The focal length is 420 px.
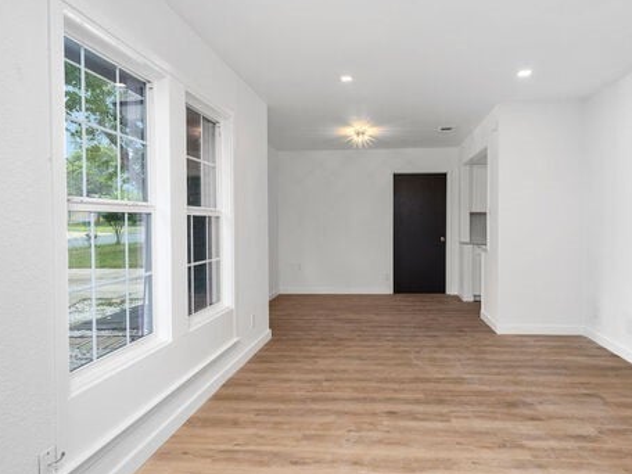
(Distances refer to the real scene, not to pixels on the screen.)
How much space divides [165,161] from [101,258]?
0.73m

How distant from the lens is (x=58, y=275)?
178 cm

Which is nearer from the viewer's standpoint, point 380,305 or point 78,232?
point 78,232

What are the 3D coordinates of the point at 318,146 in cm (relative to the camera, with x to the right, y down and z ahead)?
(6, -152, 714)

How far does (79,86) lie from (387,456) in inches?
94.5

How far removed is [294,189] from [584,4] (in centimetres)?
569

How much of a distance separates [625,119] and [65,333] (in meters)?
4.47

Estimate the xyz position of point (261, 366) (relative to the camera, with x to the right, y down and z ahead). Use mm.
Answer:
(-473, 1158, 3818)

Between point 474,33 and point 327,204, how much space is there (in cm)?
492

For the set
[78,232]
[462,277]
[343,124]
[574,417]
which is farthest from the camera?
[462,277]

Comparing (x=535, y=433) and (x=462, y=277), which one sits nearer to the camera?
(x=535, y=433)

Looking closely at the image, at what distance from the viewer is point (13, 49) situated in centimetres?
160

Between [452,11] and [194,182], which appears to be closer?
[452,11]

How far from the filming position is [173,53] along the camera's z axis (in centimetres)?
274

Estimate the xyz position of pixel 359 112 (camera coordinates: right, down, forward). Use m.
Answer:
(0.54, -1.48, 5.03)

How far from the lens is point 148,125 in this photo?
2658 millimetres

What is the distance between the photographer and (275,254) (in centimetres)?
766

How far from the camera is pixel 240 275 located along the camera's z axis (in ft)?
12.6

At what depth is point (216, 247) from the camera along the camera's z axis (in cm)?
363

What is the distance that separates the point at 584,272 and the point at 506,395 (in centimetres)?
227

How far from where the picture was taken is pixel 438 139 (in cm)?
656

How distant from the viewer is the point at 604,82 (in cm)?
381

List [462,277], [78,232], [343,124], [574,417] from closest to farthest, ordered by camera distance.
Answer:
[78,232] → [574,417] → [343,124] → [462,277]
